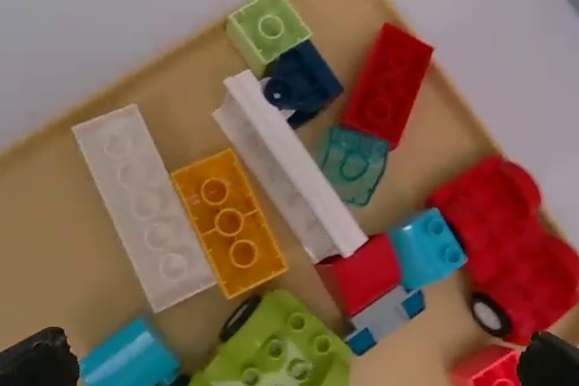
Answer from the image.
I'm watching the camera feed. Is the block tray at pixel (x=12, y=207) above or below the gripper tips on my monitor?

above

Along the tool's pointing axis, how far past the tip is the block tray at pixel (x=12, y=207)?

125 mm

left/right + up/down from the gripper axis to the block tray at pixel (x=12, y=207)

left by 137 mm, then down by 33 mm

